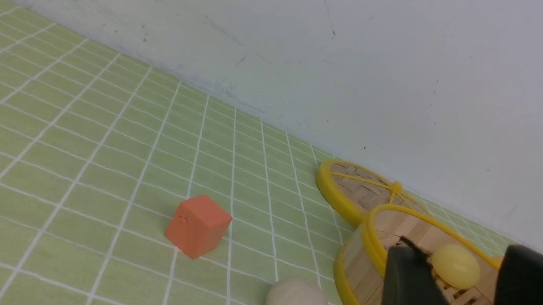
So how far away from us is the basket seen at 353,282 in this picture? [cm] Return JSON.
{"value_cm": 44.3}
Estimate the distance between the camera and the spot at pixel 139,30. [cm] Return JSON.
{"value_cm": 73.3}
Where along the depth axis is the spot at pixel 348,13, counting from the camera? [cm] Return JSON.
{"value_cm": 74.2}
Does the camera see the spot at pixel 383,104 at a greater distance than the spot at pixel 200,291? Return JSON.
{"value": true}
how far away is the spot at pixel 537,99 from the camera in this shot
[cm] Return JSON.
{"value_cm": 83.5}
